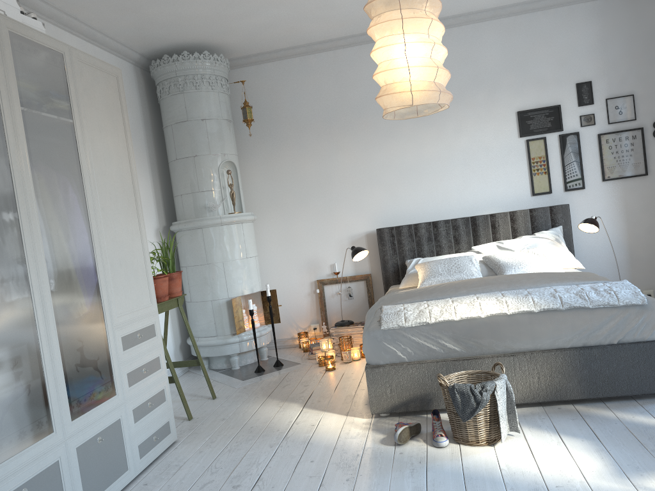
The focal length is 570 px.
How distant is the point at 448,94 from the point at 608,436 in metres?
1.73

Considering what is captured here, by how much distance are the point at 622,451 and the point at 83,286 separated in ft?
9.45

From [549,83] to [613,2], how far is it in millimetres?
834

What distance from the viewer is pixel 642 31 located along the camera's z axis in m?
4.83

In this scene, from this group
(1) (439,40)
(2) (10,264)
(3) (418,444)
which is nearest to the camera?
(1) (439,40)

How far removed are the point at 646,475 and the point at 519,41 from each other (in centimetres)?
393

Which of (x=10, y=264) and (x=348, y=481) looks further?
(x=10, y=264)

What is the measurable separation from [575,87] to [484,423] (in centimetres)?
350

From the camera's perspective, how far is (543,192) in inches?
199

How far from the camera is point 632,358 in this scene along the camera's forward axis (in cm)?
298

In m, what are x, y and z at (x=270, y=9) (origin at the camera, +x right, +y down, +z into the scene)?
(-0.44, -1.87, 4.31)

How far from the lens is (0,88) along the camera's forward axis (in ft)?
7.40

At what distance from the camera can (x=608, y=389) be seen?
3.01 meters

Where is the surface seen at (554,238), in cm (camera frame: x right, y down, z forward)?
(190, -15, 475)

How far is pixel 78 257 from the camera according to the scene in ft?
10.9

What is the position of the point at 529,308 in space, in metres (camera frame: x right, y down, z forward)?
(1.10, 0.28, 3.07)

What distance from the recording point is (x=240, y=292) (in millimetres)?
4928

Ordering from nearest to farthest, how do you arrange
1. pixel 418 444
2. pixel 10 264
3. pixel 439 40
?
pixel 439 40, pixel 418 444, pixel 10 264

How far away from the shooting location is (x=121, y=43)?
457 cm

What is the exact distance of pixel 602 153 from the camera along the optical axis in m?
4.95

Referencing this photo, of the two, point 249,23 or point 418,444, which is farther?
point 249,23

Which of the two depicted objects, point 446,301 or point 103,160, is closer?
point 103,160

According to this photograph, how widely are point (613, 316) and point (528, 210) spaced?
2.11m
